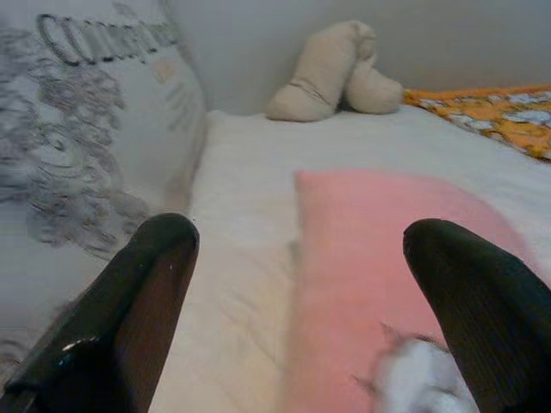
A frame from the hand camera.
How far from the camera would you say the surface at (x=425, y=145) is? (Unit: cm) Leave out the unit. 92
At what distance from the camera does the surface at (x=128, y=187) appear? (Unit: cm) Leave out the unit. 39
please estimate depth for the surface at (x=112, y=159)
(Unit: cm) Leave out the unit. 38
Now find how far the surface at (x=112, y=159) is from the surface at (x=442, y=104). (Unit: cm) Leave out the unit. 119
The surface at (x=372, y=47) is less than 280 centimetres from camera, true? Yes
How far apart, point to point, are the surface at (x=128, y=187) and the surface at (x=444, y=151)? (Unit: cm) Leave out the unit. 78
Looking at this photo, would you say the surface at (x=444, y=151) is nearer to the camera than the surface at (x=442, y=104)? Yes
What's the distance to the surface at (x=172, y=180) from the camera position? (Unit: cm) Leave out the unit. 55
